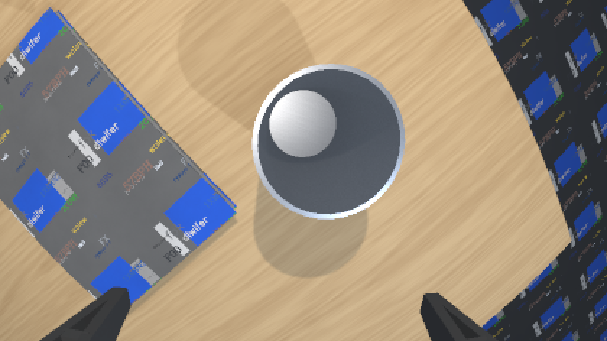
Q: Which way, and how far, should the hand shift sideways to be centered on the cup? Reply in plain English.
A: Something like 4.2 centimetres to the right.
Q: What's the spacing between the jaw tips and the book? Reply in plain English.
A: roughly 24.8 centimetres
Q: Which ways, and how much each, should the gripper shift so its fingertips land on the surface at [275, 338]? Reply in plain English.
A: 0.3 centimetres to the left, 20.6 centimetres down and 20.6 centimetres forward, gripper frame.
Q: How much further along its pointing direction must the tool tip go to reach the level of the cup? Reply in plain English.
A: Approx. 22.4 centimetres.
Q: how far forward along the approach axis is the surface at [486, 197] relative to the finger tips
Reply in plain English.
A: Approximately 23.8 centimetres.
